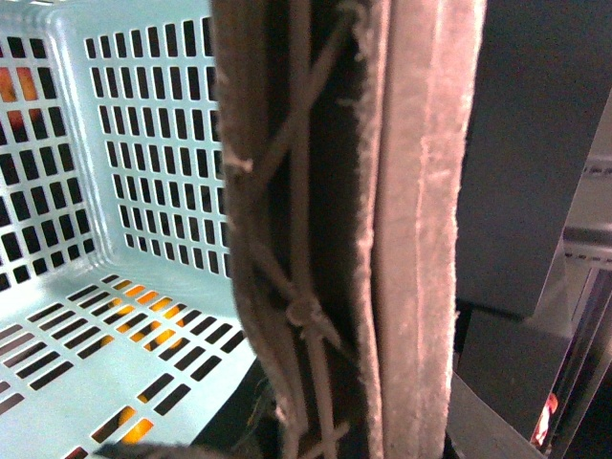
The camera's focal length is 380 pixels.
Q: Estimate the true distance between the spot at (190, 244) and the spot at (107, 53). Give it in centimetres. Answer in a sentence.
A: The segment joining the spot at (190, 244) and the spot at (107, 53) has a length of 16.3 centimeters.
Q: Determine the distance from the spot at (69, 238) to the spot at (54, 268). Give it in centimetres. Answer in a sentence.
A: From the spot at (69, 238) to the spot at (54, 268) it is 2.8 centimeters.
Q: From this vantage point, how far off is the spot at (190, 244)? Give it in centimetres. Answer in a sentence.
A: The estimated depth of the spot at (190, 244) from the camera is 33.6 centimeters.
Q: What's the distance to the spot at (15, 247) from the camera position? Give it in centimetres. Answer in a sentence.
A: The estimated depth of the spot at (15, 247) from the camera is 30.0 centimeters.
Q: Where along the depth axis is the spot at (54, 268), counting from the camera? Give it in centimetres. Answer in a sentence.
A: The distance from the camera to the spot at (54, 268) is 32.4 centimeters.
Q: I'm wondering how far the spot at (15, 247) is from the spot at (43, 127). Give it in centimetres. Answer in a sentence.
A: Measured in 3D, the distance from the spot at (43, 127) to the spot at (15, 247) is 9.7 centimeters.
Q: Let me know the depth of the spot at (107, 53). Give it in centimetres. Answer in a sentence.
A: The spot at (107, 53) is at a depth of 28.9 centimeters.
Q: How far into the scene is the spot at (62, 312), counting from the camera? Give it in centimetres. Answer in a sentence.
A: Along the camera's viewing axis, the spot at (62, 312) is 30.7 centimeters out.
